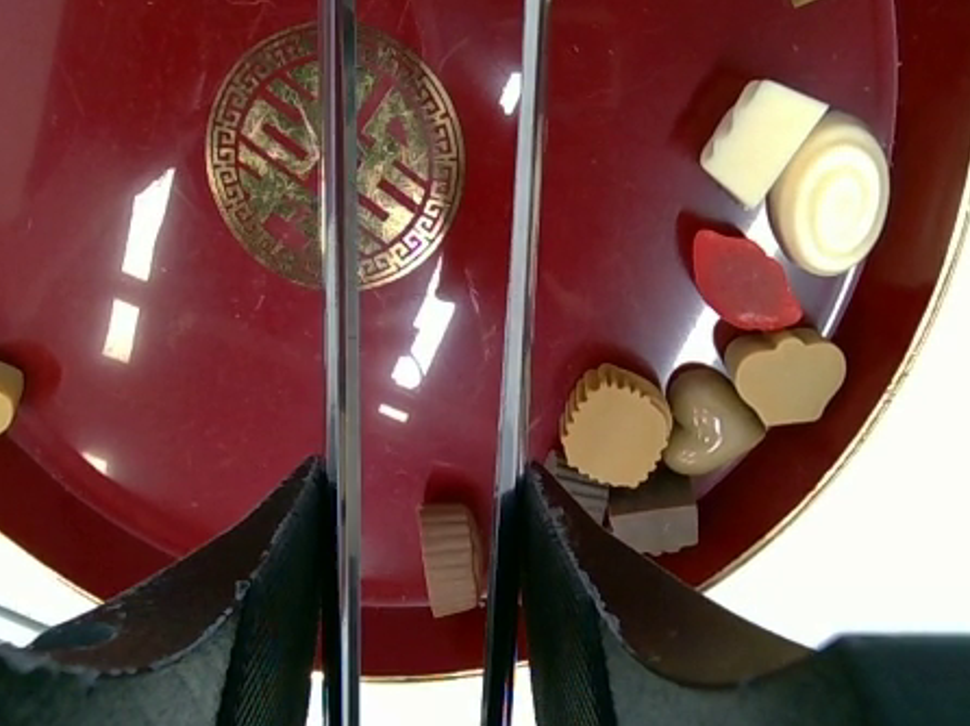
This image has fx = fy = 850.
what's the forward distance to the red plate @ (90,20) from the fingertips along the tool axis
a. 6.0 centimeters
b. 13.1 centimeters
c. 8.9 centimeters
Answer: b
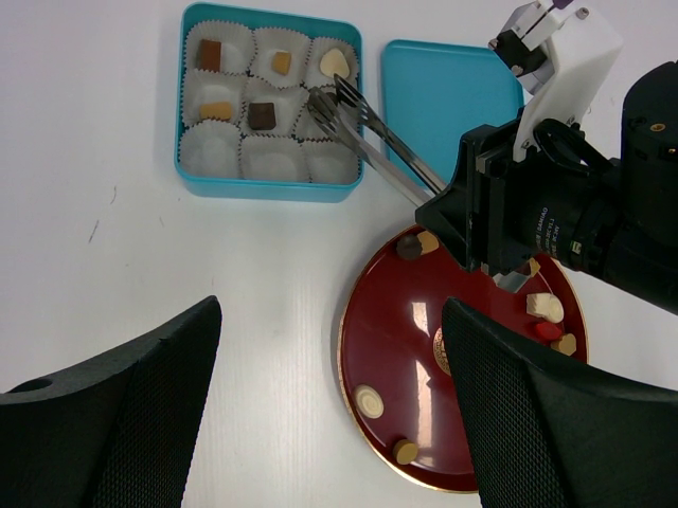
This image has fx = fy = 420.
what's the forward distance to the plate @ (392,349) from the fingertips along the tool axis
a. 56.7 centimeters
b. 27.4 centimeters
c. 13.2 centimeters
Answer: c
